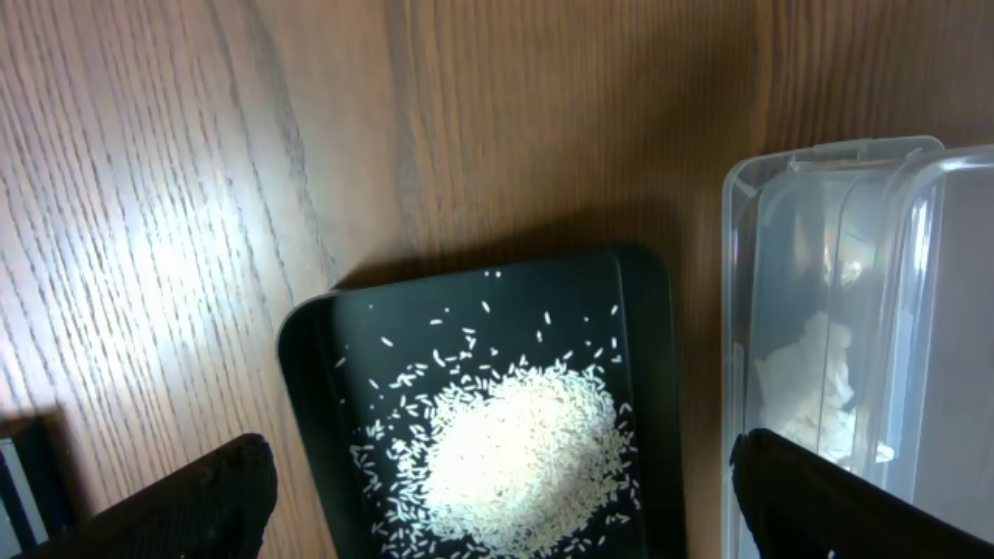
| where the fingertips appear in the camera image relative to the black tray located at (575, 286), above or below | below |
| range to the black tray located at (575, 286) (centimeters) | 28.1 |
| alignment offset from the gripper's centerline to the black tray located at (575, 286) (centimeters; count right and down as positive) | [4.1, 5.5] |
